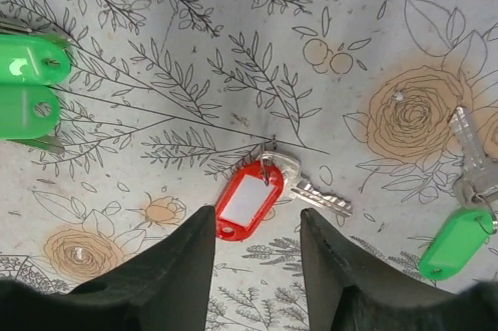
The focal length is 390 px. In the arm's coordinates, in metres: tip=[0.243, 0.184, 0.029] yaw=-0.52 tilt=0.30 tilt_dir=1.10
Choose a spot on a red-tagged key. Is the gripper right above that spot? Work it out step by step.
Red-tagged key: at (247, 198)
Going straight down, the gripper lands at: (258, 182)
Gap right in the image ≈ -0.005 m
Gap up in the image ≈ -0.009 m
Image right, in the arm's axes = (cos(yaw), sin(yaw)) = (cos(-0.52), sin(-0.52)) = (0.868, -0.497)
Image up, in the arm's axes = (-sin(yaw), cos(yaw)) = (0.497, 0.868)
Move = gap right * image right + gap up * image up = -0.005 * (0.868, -0.497) + (-0.009) * (0.497, 0.868) = (-0.009, -0.005) m
New position = tip + move = (0.243, 0.184) + (-0.009, -0.005) = (0.234, 0.179) m
Distance to move = sqrt((-0.009)^2 + (-0.005)^2) = 0.010 m
Lined up (within 0.02 m)? 0.010 < 0.02, so yes
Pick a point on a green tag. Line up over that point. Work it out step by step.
Green tag: at (461, 237)
Going straight down, the gripper lands at: (258, 182)
Gap right in the image ≈ 0.094 m
Gap up in the image ≈ -0.030 m
Image right, in the arm's axes = (cos(yaw), sin(yaw)) = (cos(-0.52), sin(-0.52)) = (0.868, -0.497)
Image up, in the arm's axes = (-sin(yaw), cos(yaw)) = (0.497, 0.868)
Move = gap right * image right + gap up * image up = 0.094 * (0.868, -0.497) + (-0.030) * (0.497, 0.868) = (0.067, -0.073) m
New position = tip + move = (0.243, 0.184) + (0.067, -0.073) = (0.310, 0.111) m
Distance to move = sqrt(0.067^2 + (-0.073)^2) = 0.099 m
Already lined up (within 0.02 m)? 0.099 >= 0.02, so no
